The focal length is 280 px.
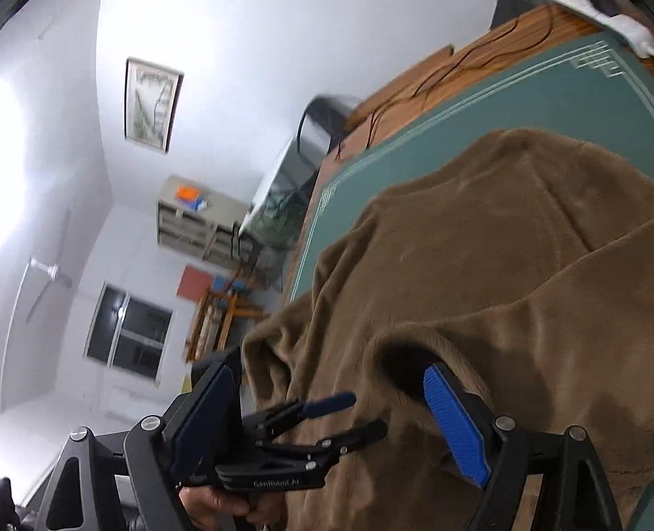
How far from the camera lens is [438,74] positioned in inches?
18.28

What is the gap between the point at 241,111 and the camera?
6.687 ft

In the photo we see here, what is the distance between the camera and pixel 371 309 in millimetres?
361

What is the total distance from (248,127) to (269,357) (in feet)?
7.43

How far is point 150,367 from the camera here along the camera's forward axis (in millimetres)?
3390

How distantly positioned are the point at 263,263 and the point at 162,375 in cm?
234.6

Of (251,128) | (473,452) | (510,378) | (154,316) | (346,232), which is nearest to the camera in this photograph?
(473,452)

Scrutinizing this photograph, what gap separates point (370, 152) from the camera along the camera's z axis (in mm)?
582

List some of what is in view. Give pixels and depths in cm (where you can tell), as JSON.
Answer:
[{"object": "sleeve cuff", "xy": [414, 346]}, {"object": "garment", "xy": [505, 264], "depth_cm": 21.7}]

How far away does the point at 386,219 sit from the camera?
0.41 metres

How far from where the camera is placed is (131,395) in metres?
3.13

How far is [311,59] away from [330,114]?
0.46 meters

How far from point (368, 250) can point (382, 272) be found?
59 mm

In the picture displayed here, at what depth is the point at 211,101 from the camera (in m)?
1.93

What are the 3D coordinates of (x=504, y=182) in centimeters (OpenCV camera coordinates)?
(18.4, -9.0, 24.3)

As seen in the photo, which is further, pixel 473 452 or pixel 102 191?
pixel 102 191

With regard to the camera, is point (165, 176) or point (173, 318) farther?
point (173, 318)

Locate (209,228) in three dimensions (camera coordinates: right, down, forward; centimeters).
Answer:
(-143.6, -47.5, 323.3)
